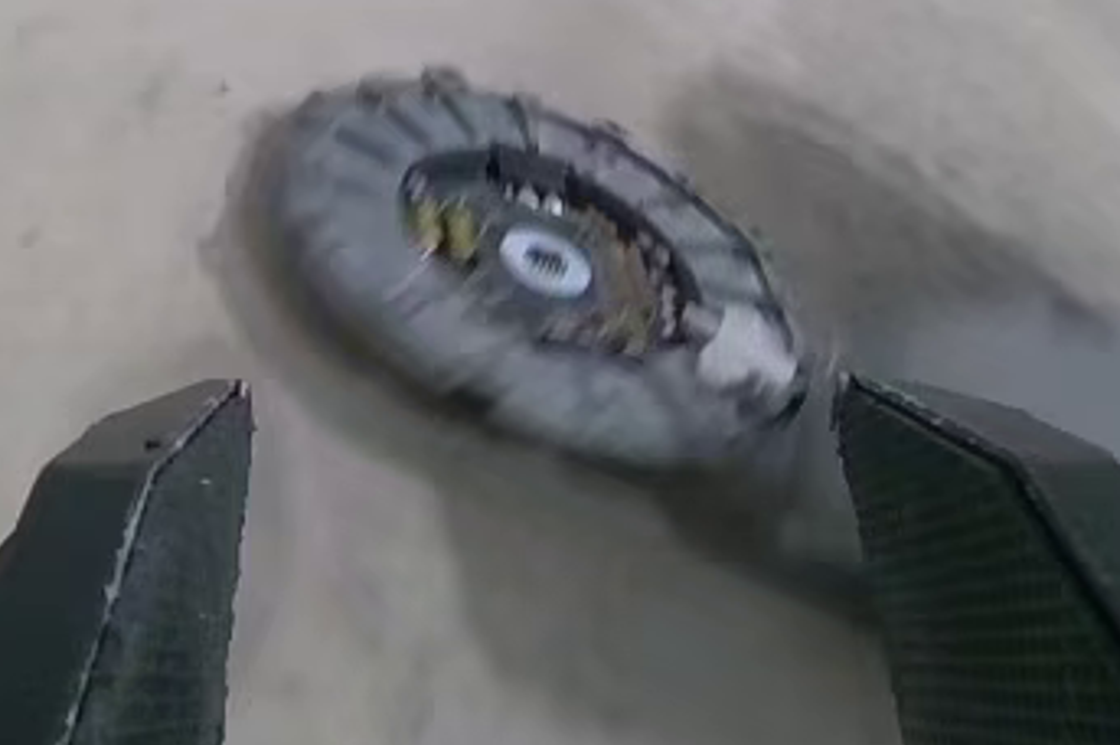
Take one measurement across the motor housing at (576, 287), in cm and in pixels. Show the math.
Physical size ≈ 8.6 cm
Opposite edges: (277, 138), (800, 399)
Size in pixels = √((800 - 277)² + (399 - 138)²) = 585 px
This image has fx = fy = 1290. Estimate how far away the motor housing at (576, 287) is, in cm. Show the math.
Distance = focal length · physical size / size in pixels = 1290 · 8.6 / 585 = 19.0 cm
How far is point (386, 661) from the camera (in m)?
0.140
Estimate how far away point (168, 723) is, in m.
0.081
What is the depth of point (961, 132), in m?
0.322
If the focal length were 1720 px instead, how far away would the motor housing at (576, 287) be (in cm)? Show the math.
Distance = focal length · physical size / size in pixels = 1720 · 8.6 / 585 = 25.3 cm
